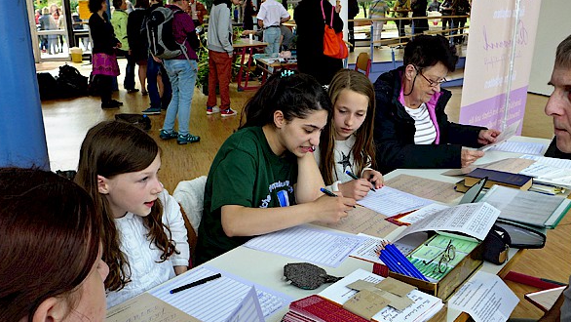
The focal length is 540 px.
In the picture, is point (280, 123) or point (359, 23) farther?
point (359, 23)

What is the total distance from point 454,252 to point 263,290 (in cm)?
51

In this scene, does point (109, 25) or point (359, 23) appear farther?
point (359, 23)

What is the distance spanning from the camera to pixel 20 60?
2.98 m

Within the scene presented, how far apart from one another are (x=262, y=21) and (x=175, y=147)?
4.59 meters

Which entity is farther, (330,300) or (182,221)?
(182,221)

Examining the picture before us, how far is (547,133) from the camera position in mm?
5913

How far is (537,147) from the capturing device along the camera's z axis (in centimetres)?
287

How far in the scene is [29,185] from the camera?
71 centimetres

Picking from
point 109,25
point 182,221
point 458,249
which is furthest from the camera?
point 109,25

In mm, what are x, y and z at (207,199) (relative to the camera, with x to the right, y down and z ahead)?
(-281, 139, 1972)

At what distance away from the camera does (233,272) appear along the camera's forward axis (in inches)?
59.2

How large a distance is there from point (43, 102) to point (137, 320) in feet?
28.2

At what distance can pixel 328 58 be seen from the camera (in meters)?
6.31

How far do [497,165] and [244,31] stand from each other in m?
8.23

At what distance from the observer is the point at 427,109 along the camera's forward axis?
2894mm

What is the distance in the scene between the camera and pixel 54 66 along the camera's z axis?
13506 mm

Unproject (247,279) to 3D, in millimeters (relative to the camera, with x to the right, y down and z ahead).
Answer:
(-100, 318, 1456)

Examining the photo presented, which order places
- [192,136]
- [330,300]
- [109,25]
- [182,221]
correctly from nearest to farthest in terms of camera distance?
[330,300]
[182,221]
[192,136]
[109,25]

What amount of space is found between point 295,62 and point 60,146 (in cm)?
305

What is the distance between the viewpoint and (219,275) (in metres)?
1.47

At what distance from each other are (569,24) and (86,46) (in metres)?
12.0

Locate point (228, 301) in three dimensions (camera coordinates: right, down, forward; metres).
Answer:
(-0.14, 0.35, 1.34)
